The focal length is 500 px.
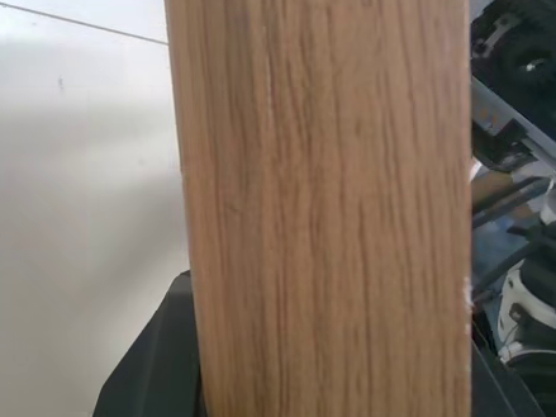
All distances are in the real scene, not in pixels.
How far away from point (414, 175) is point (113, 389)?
0.05 meters

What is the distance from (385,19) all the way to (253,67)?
16 millimetres

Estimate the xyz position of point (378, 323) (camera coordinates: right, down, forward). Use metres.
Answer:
(0.012, 0.014, 0.058)

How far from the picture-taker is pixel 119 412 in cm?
6.1

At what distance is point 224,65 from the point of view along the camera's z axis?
0.06m

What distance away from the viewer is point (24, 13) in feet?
0.96

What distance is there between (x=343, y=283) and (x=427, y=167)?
0.054 ft

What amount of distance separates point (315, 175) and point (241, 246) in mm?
12

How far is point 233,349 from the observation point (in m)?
0.06

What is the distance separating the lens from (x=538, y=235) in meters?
0.27

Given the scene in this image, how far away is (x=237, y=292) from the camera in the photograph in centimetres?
5.9

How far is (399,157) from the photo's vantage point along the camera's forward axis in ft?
0.19

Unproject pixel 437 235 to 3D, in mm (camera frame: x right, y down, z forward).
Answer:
(19, 3, 59)

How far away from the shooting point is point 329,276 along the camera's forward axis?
0.193ft

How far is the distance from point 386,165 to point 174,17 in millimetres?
31

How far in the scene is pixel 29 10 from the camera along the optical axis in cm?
29.4

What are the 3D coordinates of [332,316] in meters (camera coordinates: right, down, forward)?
(0.006, 0.013, 0.059)
